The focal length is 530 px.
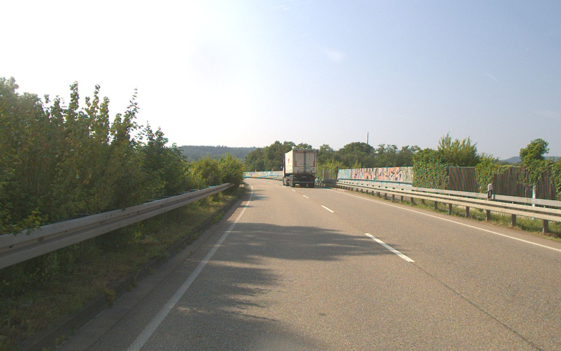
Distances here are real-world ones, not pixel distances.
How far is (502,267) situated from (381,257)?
83.7 inches

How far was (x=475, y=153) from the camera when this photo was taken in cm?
3496

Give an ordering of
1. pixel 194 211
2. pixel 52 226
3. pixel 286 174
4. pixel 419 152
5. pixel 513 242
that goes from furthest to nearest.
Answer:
pixel 286 174 → pixel 419 152 → pixel 194 211 → pixel 513 242 → pixel 52 226

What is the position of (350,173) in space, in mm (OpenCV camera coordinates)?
(8238, -263, 62431)

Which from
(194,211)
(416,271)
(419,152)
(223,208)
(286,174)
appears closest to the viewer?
(416,271)

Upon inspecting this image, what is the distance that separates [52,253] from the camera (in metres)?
5.98

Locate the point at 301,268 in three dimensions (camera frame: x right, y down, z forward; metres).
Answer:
(0.35, 1.45, 8.69)

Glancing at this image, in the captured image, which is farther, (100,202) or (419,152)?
(419,152)

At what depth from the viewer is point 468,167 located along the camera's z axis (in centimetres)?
2852

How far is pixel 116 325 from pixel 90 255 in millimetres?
2743

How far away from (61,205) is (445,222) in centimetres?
1359

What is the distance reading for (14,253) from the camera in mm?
5179

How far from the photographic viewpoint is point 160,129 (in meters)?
14.7

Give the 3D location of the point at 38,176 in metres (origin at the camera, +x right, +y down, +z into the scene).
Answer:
(-2.89, 0.01, 6.41)

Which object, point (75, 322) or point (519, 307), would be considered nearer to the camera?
point (75, 322)

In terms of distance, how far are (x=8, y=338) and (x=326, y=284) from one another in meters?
4.26

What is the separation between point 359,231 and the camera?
1459 cm

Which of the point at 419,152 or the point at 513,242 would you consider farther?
the point at 419,152

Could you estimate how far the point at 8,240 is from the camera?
16.2 ft

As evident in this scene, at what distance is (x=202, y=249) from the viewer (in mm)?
10822

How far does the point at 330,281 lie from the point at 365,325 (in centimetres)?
227

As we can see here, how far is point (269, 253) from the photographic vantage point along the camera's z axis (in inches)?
407

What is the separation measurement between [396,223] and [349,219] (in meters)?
1.93
